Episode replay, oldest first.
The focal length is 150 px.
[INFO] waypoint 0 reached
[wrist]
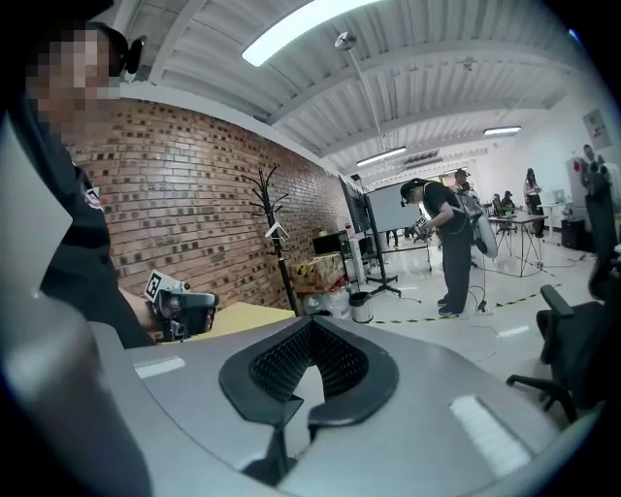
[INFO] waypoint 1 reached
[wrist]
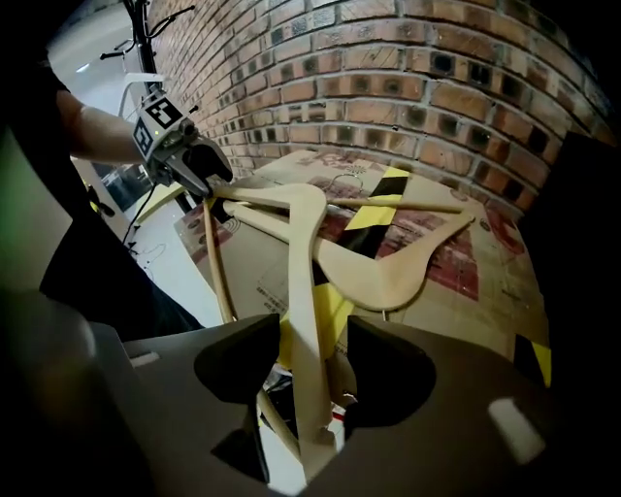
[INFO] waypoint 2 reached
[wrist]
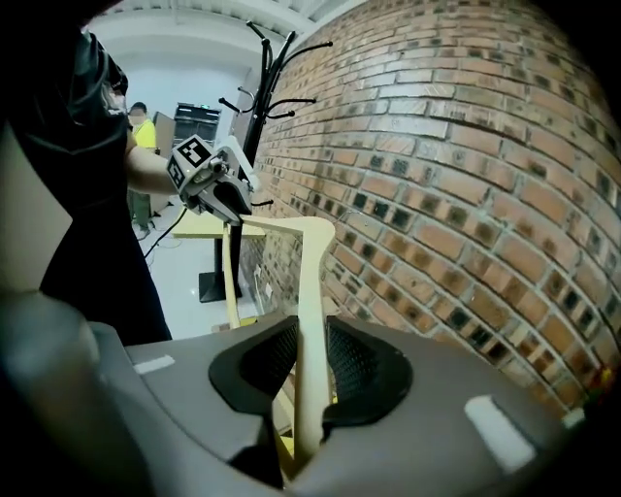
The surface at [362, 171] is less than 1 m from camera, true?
Yes
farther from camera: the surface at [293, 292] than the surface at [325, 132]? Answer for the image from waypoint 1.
No
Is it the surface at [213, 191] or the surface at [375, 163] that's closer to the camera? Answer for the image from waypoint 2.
surface at [213, 191]
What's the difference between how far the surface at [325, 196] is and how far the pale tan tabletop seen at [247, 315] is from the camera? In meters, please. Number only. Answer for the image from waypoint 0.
2.01
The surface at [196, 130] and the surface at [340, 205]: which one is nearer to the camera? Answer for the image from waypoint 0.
surface at [196, 130]
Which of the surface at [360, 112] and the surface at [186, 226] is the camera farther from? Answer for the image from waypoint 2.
surface at [186, 226]
